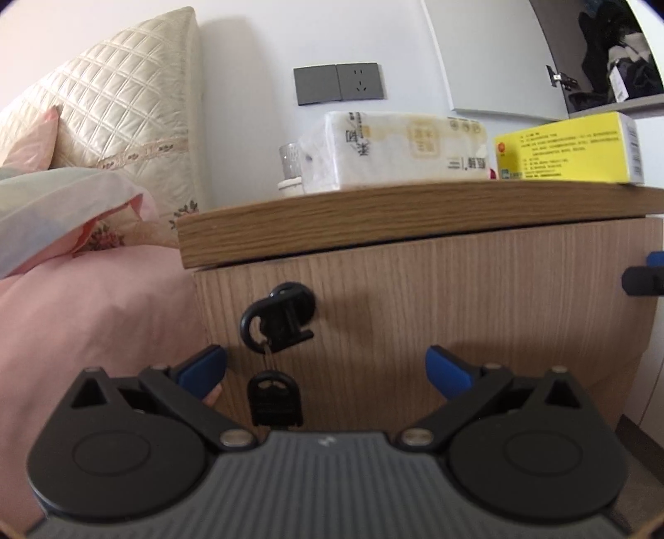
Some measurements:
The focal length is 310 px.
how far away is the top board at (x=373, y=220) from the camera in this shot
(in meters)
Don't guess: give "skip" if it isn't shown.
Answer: 0.136 meters.
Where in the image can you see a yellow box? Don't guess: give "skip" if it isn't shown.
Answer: (x=568, y=149)
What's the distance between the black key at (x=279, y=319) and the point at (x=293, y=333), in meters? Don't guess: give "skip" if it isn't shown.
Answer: Looks like 0.009 meters.
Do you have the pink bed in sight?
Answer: yes
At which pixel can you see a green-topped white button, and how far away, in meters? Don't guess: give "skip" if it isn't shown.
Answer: skip
